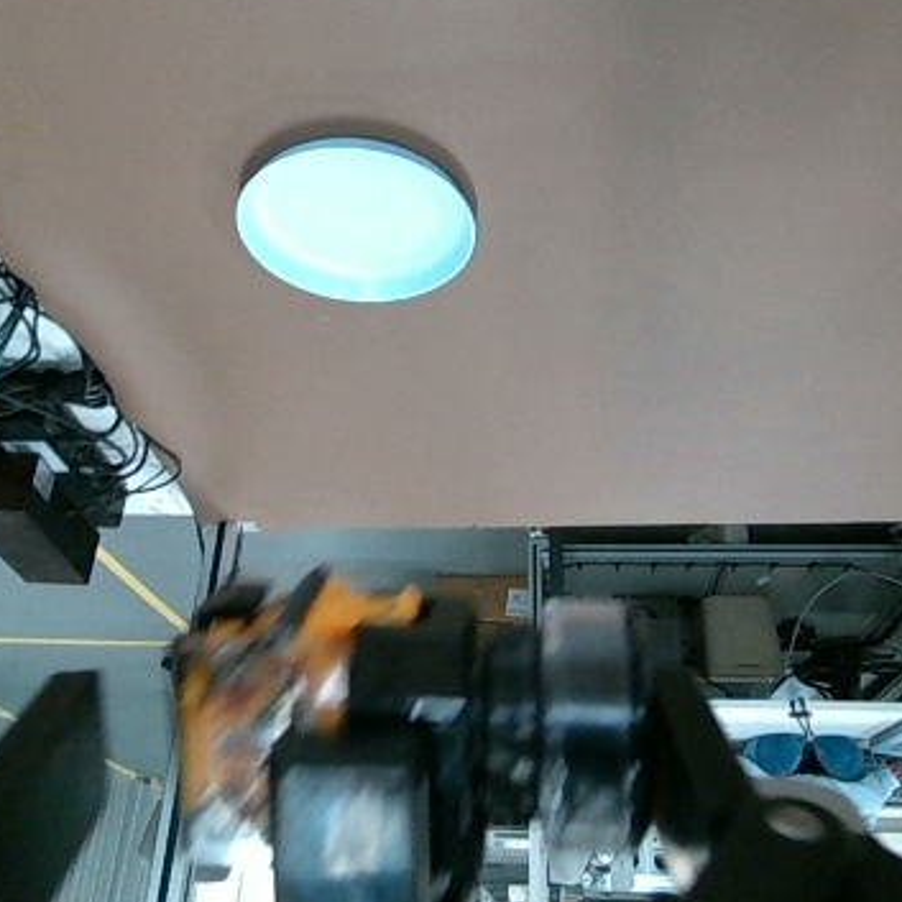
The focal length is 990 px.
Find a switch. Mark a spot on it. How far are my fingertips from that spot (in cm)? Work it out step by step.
Where the fingertips would meet: at (372, 693), depth ≈ 16.4 cm
Switch: at (284, 660), depth ≈ 16.0 cm
Forward = object depth − fingertip depth = 16.0 − 16.4 = -0.4 cm
Right of the fingertips ≈ -1.4 cm
Down from the fingertips ≈ -0.7 cm
Straight-line distance = √(forward² + right² + down²) = √((-0.4)² + (-1.4)² + (-0.7)²) = 1.6 cm
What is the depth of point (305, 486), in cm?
120.5
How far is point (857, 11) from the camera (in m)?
0.601
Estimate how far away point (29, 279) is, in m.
0.878
